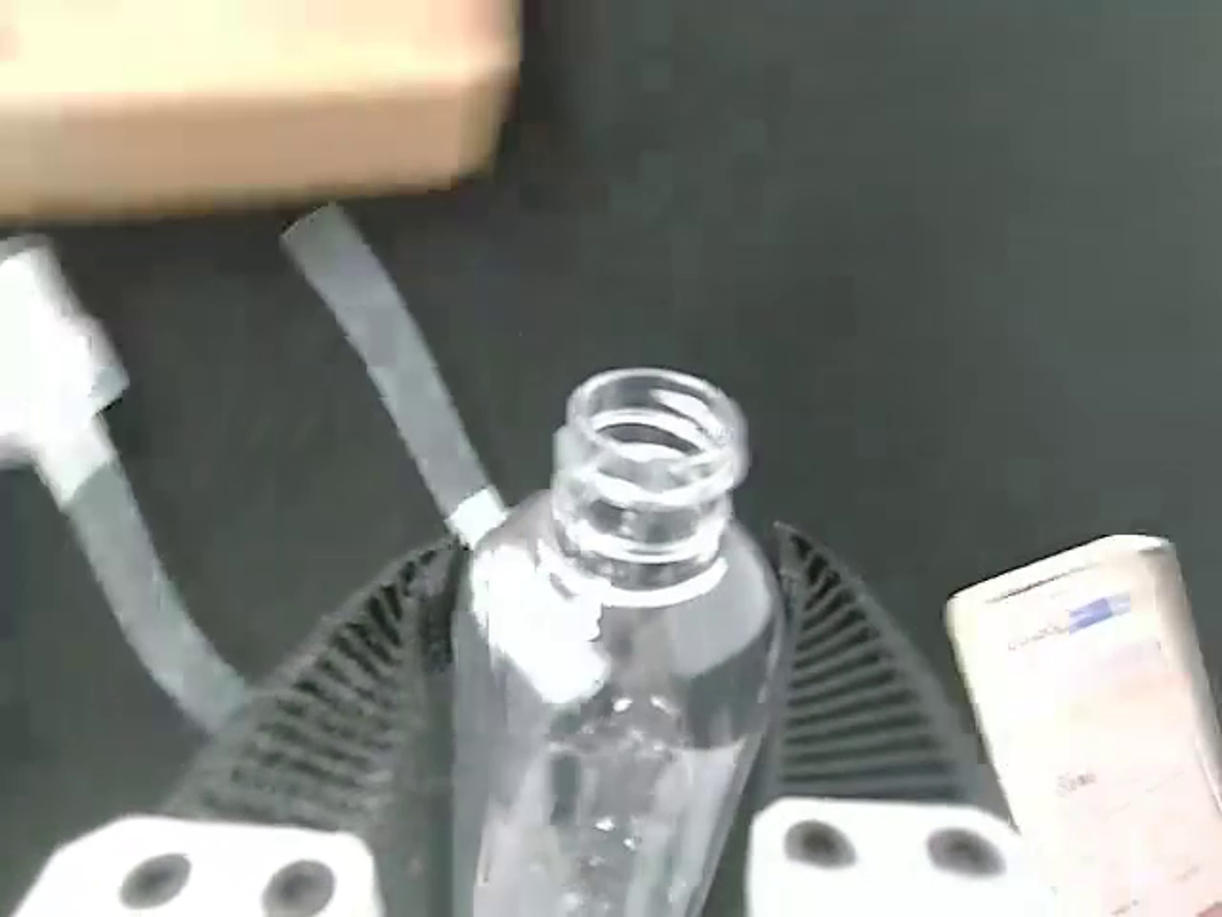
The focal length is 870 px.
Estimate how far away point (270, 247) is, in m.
0.234
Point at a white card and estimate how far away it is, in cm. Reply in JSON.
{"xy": [1087, 669], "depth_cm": 26.7}
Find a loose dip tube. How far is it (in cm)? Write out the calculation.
Pixel: (382, 363)
Edges: (376, 387), (432, 354)
Size in pixels = sqrt((432 - 376)^2 + (387 - 354)^2) = 65 px
Real size ≈ 1.8 cm
Distance = focal length * real size / size in pixels = 870 * 1.8 / 65 = 24.1 cm
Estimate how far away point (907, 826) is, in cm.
7.9
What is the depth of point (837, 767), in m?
0.089
